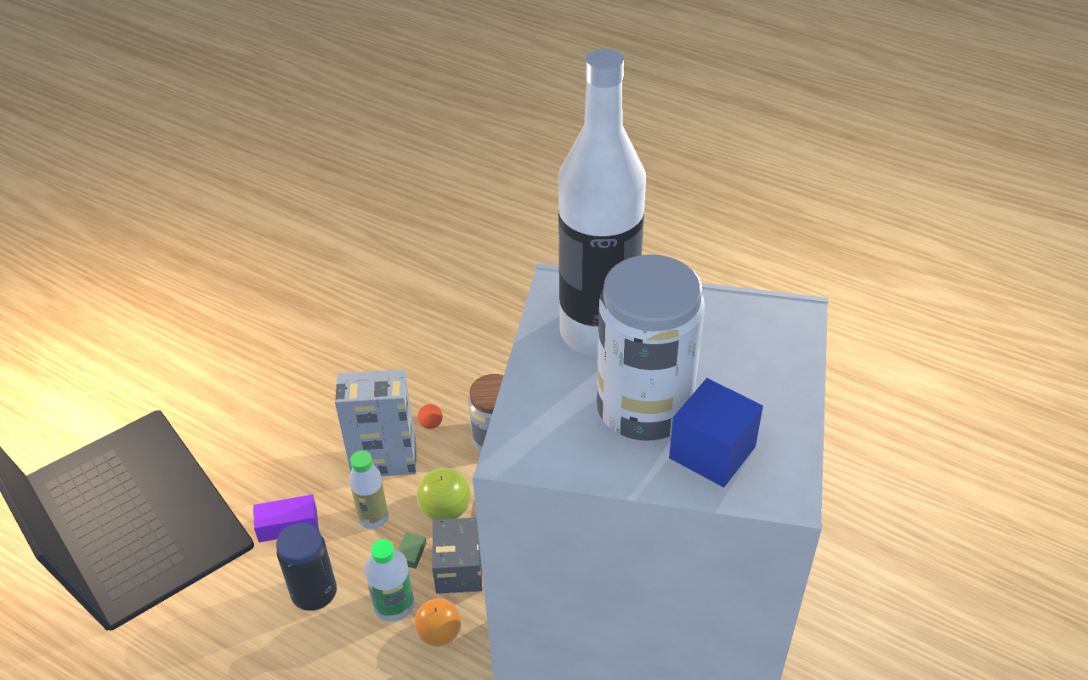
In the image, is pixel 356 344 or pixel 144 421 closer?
pixel 144 421

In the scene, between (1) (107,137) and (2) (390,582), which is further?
(1) (107,137)

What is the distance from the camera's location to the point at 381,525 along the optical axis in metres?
1.691

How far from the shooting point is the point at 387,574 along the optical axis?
150.7cm

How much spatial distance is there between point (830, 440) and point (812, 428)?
2.678 ft

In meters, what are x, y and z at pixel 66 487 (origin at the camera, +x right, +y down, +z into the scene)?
(-0.737, 0.228, 1.738)

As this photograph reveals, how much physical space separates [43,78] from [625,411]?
83.35 inches

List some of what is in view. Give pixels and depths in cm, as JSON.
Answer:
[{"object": "bottle", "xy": [597, 203], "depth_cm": 94.6}, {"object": "jar", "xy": [306, 566], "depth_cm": 151.3}]

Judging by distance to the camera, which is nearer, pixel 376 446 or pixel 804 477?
pixel 804 477

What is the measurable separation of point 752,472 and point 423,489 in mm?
778

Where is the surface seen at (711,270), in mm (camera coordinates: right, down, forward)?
(310, -128, 2080)

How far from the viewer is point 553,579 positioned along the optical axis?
1068mm

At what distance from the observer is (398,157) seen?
2.342m

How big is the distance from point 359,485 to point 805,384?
78.2 cm

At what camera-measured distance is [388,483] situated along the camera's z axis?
1.749 meters

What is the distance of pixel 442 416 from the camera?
181.5 centimetres

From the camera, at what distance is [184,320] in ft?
6.598

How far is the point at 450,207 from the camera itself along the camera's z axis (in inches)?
87.50
